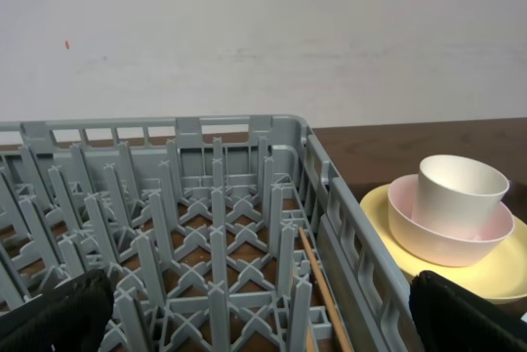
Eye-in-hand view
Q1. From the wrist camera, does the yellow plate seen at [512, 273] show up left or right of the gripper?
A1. right

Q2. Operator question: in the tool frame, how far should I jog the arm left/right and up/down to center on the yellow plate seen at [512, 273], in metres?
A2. 0.245 m right, 0.144 m down

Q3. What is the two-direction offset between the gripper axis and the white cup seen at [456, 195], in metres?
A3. 0.176 m right, 0.066 m down

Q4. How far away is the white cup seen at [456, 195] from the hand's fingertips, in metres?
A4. around 0.256 m

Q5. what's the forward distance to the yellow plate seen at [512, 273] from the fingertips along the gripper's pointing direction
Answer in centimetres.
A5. around 16.0 cm

